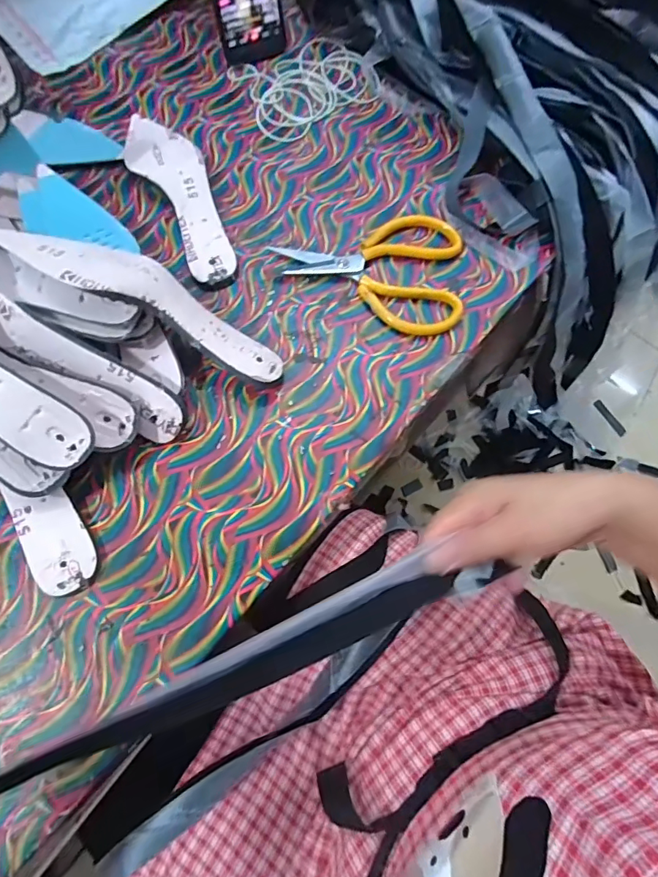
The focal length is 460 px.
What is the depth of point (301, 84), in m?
0.538
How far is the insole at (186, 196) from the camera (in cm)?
47.3
